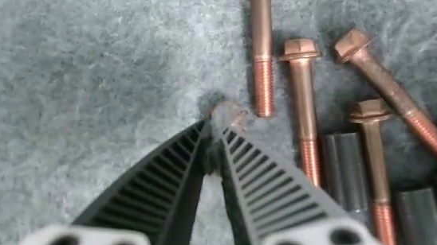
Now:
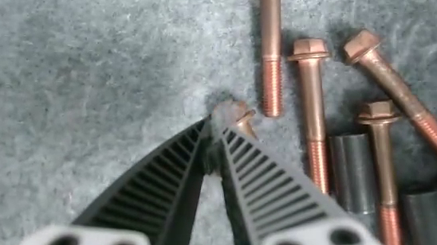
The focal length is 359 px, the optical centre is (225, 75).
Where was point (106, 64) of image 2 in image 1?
[98, 68]
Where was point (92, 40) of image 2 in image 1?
[85, 43]
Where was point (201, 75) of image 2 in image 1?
[193, 77]
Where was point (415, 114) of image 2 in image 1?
[407, 112]
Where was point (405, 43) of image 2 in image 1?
[396, 41]
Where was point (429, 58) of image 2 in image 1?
[420, 56]
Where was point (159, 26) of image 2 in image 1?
[150, 29]
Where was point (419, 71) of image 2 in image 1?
[410, 69]
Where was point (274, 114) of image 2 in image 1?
[266, 115]
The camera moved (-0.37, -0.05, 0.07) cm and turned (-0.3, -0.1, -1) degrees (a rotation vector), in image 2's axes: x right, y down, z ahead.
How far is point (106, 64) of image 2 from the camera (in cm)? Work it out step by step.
Same point in image 1: (98, 68)
Lens distortion: small
With the camera's turn undone = (98, 68) rotated by (0.3, 0.1, 1) degrees = (99, 64)
Parallax in x = 99 - 106 = -7 px, too small to triangulate
Depth ≈ 18.0 cm
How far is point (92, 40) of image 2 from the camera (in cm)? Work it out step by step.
Same point in image 1: (85, 43)
Lens distortion: small
With the camera's turn undone = (85, 43) rotated by (0.3, 0.1, 1) degrees = (86, 39)
Parallax in x = 86 - 92 = -6 px, too small to triangulate
Depth ≈ 18.2 cm
